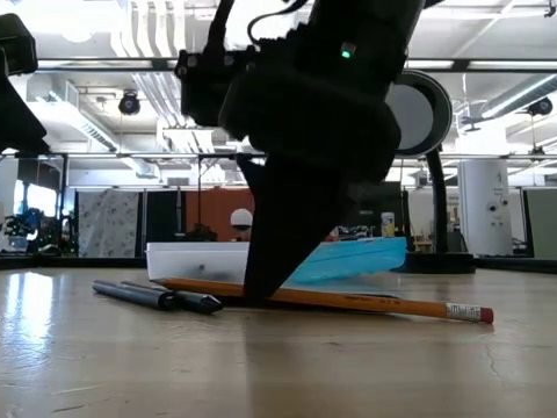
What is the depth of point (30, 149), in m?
0.34
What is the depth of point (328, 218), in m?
0.17
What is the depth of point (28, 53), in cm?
37.8
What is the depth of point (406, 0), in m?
0.19
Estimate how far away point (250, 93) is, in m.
0.13
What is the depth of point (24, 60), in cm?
38.2
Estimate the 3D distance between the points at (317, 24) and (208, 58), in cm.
5.9
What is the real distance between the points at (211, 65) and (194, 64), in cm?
0.9
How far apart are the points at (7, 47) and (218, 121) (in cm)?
33.9
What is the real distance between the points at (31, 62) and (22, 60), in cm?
0.9
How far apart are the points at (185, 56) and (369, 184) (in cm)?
10.9
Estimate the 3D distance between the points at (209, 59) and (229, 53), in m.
0.01
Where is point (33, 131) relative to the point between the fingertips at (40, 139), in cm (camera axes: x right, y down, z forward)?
0.1, -0.5, -1.3
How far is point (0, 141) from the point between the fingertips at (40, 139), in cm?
3.7
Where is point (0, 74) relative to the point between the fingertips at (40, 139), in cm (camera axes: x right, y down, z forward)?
-2.5, -5.2, -1.4
